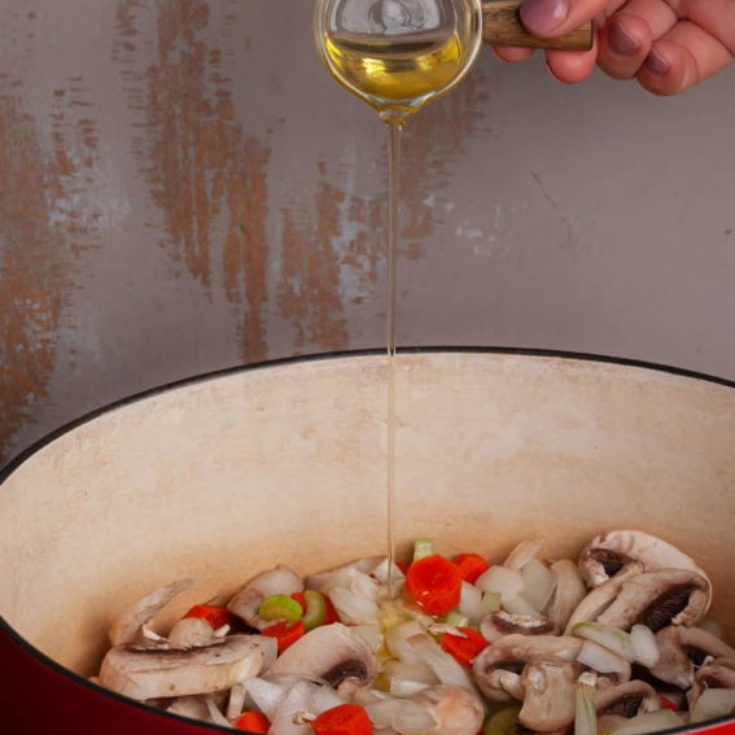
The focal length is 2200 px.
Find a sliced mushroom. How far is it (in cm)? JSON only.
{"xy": [179, 668], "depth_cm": 72.9}
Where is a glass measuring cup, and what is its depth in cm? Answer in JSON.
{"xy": [410, 25], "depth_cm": 72.8}
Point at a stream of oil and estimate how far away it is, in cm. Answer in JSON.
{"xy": [390, 346], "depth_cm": 78.7}
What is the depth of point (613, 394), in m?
0.83
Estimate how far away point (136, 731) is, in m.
0.60
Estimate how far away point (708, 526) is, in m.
0.83
